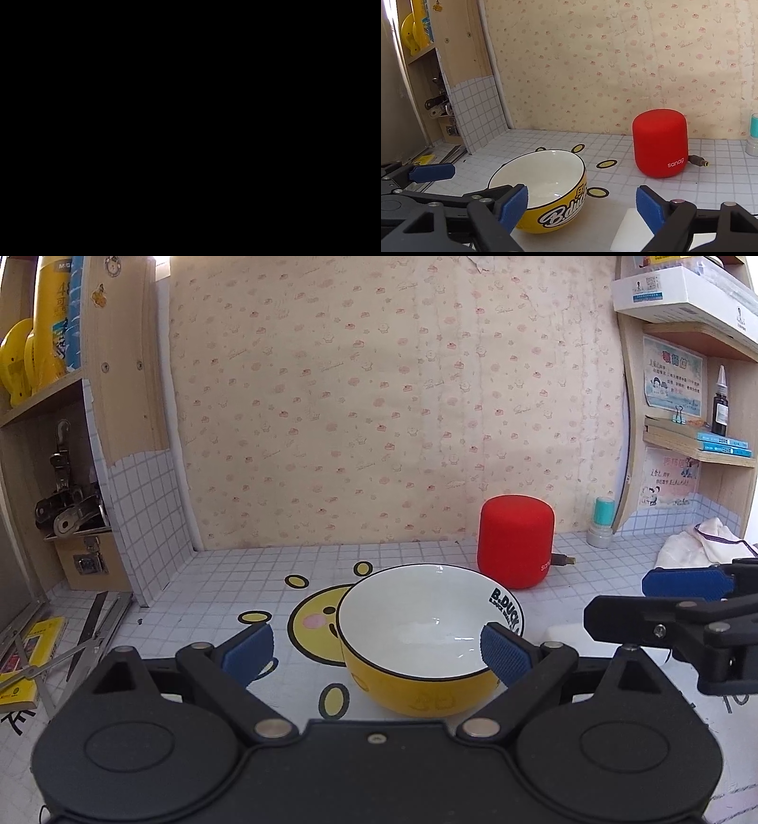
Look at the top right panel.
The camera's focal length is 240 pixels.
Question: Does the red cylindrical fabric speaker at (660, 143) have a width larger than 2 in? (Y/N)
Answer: Y

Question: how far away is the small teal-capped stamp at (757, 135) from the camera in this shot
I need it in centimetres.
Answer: 29.3

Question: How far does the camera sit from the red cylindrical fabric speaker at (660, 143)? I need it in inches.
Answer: 11.5

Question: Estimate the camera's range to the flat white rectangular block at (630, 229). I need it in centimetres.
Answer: 22.2

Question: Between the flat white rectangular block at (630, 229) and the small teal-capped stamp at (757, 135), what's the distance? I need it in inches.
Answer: 9.9

